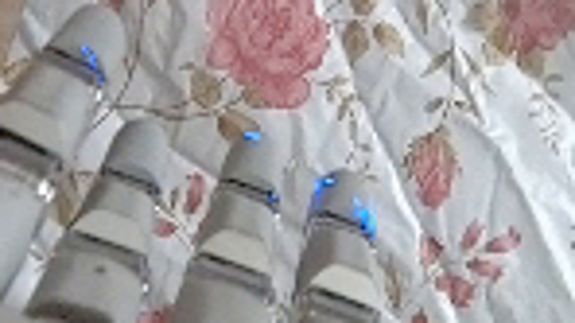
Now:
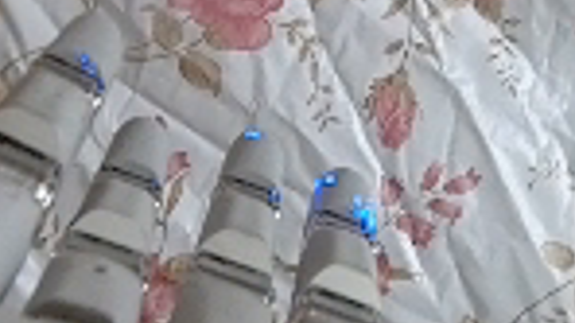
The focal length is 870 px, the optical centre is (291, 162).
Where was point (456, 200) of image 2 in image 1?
[497, 259]
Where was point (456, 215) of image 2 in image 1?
[497, 275]
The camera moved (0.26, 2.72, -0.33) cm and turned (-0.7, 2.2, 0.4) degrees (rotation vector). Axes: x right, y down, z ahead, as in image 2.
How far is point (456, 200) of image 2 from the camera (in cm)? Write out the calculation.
Same point in image 1: (497, 259)
Lens distortion: small, but non-square pixels can throw off triangulation
Depth by eye ≈ 55.9 cm
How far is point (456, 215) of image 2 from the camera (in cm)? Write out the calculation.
Same point in image 1: (497, 275)
Lens distortion: small, but non-square pixels can throw off triangulation
Depth by eye ≈ 56.0 cm
